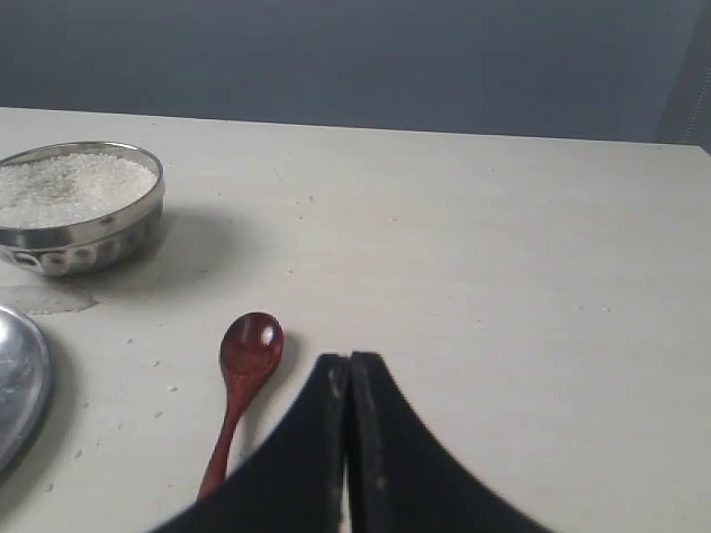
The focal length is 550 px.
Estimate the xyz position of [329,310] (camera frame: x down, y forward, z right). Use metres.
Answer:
(0.032, 0.402, -0.019)

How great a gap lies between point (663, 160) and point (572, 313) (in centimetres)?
31.9

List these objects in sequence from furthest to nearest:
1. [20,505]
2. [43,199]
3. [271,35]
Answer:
[271,35], [43,199], [20,505]

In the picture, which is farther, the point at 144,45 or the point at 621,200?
the point at 144,45

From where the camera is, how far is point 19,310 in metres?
0.392

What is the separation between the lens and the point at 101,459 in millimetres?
303

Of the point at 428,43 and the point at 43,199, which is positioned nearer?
the point at 43,199

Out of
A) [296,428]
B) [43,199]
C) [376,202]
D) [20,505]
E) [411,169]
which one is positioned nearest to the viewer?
[296,428]

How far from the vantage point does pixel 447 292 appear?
42.2 centimetres

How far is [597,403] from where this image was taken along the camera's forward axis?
13.50 inches

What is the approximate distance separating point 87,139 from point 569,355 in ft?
1.783

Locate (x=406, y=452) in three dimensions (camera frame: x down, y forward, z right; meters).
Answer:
(0.026, 0.080, 0.007)

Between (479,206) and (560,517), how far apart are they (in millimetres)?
304

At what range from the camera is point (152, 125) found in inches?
25.75

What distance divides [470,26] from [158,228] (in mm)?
608

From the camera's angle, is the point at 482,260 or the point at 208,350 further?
the point at 482,260

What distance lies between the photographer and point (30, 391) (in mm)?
324

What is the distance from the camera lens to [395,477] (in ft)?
0.240

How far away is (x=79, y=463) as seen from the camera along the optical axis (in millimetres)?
300

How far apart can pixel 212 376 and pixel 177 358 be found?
0.029 m

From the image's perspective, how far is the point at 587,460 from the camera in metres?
0.311

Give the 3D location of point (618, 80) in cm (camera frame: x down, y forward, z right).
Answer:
(-30.2, 89.7, 42.6)

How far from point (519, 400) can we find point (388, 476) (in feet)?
0.954
